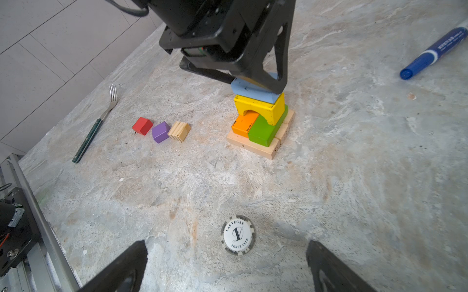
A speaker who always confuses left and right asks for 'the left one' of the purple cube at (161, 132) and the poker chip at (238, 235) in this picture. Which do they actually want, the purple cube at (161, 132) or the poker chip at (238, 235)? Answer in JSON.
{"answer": "the poker chip"}
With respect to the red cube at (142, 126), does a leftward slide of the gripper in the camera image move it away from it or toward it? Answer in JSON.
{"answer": "toward it"}
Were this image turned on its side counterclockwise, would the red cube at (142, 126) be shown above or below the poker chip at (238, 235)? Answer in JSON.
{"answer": "below"}
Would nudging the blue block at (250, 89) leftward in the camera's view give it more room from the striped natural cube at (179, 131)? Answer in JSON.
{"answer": "no"}
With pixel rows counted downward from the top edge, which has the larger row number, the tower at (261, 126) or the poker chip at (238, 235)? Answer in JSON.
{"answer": "the poker chip"}
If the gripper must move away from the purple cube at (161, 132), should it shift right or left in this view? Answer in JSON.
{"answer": "right"}
